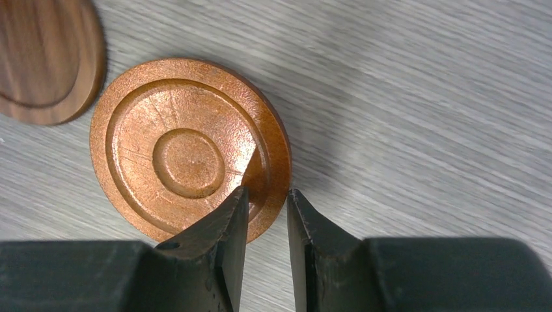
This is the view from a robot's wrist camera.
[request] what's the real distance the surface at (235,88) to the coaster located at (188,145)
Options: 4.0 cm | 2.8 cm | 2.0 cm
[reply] 4.0 cm
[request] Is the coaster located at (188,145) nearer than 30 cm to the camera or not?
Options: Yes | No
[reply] Yes
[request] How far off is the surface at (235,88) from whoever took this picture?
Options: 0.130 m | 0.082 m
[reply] 0.130 m
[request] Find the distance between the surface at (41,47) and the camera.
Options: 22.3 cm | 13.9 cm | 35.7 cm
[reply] 13.9 cm
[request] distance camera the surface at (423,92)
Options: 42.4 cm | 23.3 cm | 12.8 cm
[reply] 12.8 cm
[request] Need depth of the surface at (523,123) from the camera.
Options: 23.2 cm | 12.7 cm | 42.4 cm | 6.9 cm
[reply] 12.7 cm
